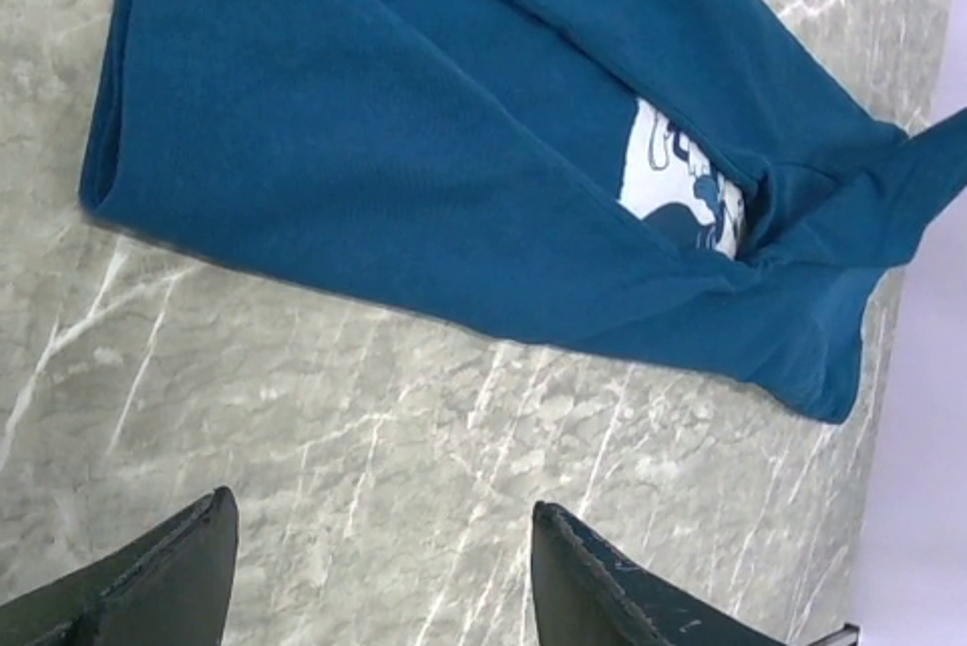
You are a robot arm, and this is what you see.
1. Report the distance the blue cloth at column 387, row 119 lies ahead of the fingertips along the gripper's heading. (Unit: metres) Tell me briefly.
Around 0.192 meters to go.
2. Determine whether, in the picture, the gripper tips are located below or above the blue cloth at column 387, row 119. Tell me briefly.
In the picture, the gripper tips are below the blue cloth at column 387, row 119.
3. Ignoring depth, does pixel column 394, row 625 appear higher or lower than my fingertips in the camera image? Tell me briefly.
Pixel column 394, row 625 is lower in the camera image.
